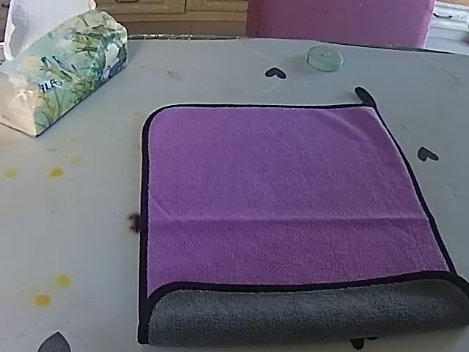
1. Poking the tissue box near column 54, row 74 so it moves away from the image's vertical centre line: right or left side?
right
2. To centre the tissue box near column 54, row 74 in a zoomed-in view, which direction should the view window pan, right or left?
left
